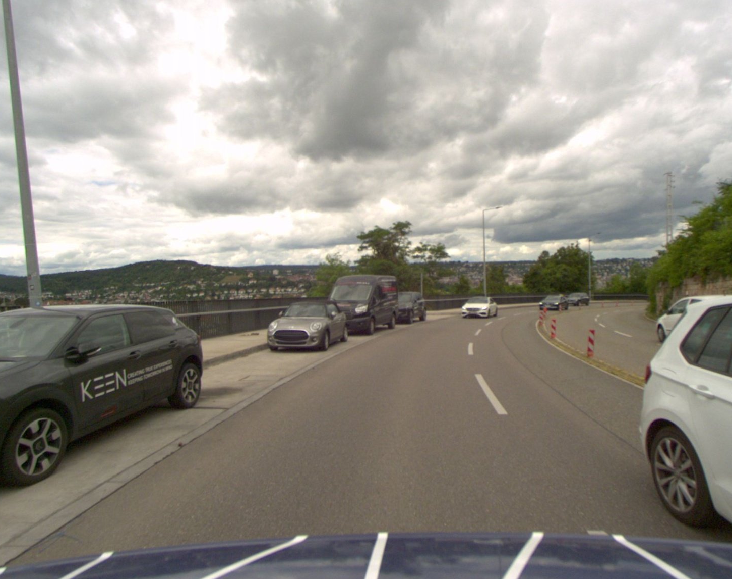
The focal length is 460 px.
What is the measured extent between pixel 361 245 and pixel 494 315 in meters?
18.9

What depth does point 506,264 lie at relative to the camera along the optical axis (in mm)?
60069

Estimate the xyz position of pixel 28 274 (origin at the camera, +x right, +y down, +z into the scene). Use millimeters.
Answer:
(-6789, -296, 9594)

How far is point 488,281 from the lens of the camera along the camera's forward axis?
190ft

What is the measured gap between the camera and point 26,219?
378 inches

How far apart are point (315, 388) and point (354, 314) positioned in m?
9.12

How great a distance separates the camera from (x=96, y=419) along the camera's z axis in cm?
476

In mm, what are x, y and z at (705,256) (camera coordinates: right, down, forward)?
(14669, -1430, 19231)

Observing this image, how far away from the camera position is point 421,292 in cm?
4227

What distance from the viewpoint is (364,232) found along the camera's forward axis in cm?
4719

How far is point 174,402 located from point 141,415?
79cm

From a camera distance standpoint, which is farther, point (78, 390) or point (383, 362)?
point (383, 362)

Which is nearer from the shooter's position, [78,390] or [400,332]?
[78,390]

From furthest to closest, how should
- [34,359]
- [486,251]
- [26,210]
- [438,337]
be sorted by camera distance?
1. [486,251]
2. [438,337]
3. [26,210]
4. [34,359]

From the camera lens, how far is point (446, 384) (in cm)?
866

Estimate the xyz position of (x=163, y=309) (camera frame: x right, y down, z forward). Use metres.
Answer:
(-5.81, 0.57, 13.52)

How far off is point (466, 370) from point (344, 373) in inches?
108

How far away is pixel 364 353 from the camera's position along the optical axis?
1333cm

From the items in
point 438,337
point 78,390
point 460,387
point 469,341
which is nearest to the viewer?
point 78,390

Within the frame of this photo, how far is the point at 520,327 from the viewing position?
23.3 metres

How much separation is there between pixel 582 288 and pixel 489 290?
2803 cm

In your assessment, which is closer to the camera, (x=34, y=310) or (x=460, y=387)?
(x=460, y=387)

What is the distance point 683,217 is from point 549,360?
1570 centimetres
